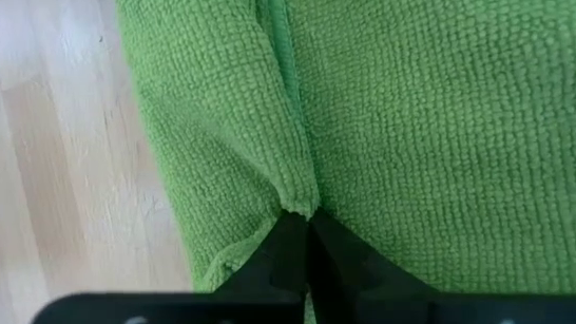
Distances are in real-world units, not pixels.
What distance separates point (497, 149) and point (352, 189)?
36 millimetres

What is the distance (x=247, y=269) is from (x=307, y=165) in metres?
0.04

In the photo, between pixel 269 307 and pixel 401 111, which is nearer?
pixel 269 307

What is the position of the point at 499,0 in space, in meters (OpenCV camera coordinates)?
(0.046, -0.035, 0.078)

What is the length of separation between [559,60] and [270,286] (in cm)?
7.5

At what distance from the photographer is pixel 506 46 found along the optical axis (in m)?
0.08

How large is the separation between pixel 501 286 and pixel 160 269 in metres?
0.12

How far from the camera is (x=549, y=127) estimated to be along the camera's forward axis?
0.08 meters

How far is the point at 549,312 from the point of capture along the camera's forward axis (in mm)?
36

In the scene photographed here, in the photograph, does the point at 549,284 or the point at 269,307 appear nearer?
the point at 269,307

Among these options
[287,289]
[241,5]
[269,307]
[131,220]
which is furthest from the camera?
[131,220]

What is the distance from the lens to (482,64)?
8.1 cm

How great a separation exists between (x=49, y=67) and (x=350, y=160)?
145 millimetres

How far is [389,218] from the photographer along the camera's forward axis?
94 millimetres

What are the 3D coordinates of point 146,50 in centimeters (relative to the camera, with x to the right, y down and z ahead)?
(-4.6, -3.6, 11.0)

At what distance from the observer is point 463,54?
3.23 inches

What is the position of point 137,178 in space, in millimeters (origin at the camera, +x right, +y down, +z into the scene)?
(-61, 7, 137)

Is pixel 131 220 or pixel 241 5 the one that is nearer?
pixel 241 5

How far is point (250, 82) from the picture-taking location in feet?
0.33

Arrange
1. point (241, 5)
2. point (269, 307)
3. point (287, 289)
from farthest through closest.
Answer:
point (241, 5)
point (287, 289)
point (269, 307)

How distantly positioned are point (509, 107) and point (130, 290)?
15.4 cm

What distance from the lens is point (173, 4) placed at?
10.3 centimetres

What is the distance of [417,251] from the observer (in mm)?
92
